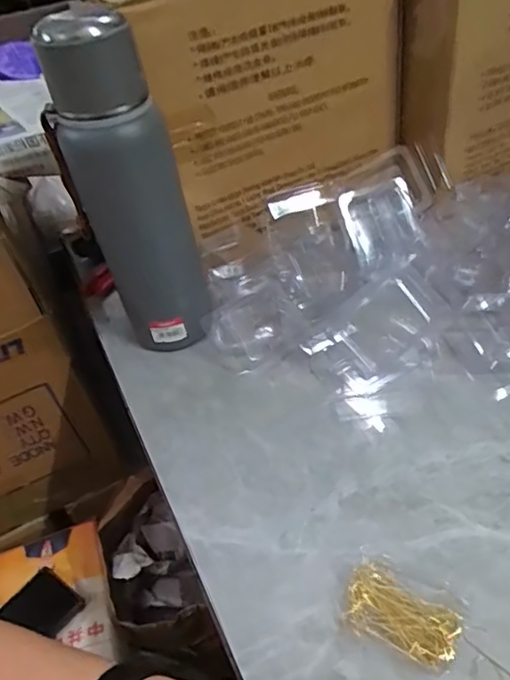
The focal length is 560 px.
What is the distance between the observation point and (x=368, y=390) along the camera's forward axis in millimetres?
491

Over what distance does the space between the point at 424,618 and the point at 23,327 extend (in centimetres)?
52.8

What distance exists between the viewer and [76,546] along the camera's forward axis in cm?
72.3

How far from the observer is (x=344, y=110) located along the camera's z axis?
60.4cm

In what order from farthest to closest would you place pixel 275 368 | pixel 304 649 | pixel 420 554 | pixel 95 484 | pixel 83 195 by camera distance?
pixel 95 484, pixel 275 368, pixel 83 195, pixel 420 554, pixel 304 649

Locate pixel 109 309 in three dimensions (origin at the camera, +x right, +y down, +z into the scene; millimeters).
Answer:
(-162, -31, 645)

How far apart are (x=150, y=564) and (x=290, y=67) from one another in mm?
566

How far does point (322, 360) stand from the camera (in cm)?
52.8

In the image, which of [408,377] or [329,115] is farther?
[329,115]

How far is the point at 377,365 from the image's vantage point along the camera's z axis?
19.96 inches

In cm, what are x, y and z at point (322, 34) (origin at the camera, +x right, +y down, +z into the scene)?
(6.5, -28.5, 55.6)

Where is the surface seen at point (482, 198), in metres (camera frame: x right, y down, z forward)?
(0.260, -0.159, 0.641)

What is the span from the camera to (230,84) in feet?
1.786

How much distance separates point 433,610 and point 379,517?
0.260ft

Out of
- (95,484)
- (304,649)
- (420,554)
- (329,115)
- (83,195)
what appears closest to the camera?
(304,649)

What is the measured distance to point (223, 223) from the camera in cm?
61.6

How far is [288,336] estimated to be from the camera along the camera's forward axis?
55.1cm

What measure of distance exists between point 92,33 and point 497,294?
39.8cm

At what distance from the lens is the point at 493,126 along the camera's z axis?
24.66 inches

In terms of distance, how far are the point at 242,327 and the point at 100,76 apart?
9.95 inches

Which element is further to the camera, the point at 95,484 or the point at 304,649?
the point at 95,484

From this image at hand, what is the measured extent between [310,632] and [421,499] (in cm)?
12.5

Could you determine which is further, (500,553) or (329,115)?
(329,115)
